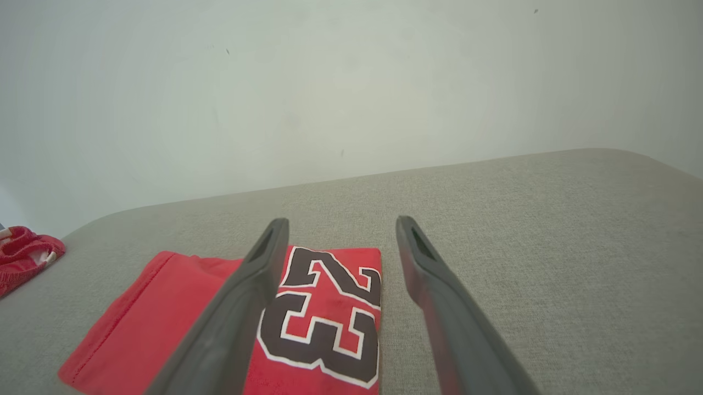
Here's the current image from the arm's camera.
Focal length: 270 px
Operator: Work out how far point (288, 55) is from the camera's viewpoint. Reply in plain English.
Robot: The distance from the camera to point (288, 55) is 52.3 centimeters.
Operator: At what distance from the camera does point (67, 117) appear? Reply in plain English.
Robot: Relative to the camera, point (67, 117) sits at a depth of 64.7 centimeters.
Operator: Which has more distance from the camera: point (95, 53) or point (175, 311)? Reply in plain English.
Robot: Of point (175, 311) and point (95, 53), the one with the larger depth is point (95, 53).
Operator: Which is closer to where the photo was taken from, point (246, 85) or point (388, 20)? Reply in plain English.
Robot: Of point (388, 20) and point (246, 85), the one nearer the lens is point (388, 20).
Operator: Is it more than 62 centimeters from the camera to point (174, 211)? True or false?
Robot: false
